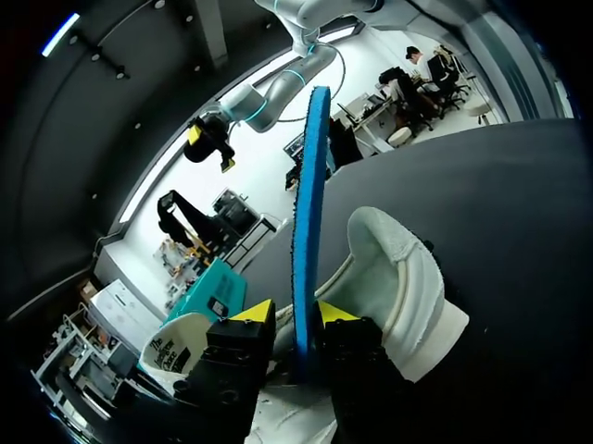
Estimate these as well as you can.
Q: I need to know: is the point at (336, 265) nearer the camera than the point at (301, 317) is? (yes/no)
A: No
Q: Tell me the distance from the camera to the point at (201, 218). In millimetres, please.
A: Somewhere near 2222 millimeters.
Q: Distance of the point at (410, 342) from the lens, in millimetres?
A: 83 millimeters or so.
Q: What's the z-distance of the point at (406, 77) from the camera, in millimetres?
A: Around 2066 millimeters.
